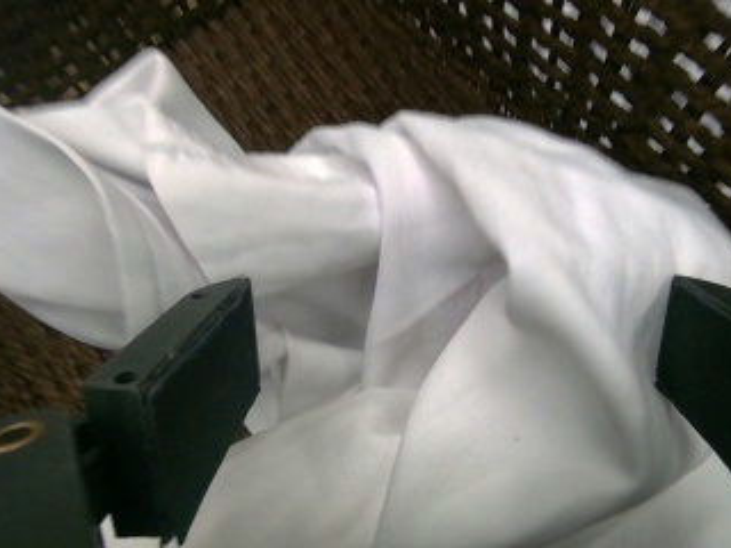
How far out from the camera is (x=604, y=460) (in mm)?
87

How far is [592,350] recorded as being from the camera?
0.273 ft

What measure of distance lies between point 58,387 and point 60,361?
0.035 feet

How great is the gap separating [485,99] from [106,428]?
0.655 ft

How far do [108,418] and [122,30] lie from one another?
257 millimetres

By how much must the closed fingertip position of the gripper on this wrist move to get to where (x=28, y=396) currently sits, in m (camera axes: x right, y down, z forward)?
(-0.158, 0.043, 0.104)

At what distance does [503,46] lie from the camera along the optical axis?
0.629ft

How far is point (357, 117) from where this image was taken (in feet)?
0.75

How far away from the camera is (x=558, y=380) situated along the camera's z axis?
0.09m

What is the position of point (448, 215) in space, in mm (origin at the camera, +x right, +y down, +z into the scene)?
(16, -11, 95)

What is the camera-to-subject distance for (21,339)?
0.744ft

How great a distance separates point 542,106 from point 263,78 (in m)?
0.14

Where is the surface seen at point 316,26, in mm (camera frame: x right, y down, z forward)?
(-24, -126, 253)

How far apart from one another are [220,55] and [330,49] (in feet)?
0.19

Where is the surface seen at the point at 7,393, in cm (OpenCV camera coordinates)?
(-15.0, 5.0, 21.9)

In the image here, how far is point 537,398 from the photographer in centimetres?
8.8

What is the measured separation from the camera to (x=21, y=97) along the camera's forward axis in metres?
0.25

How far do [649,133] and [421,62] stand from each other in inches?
4.49

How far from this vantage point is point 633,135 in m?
0.16
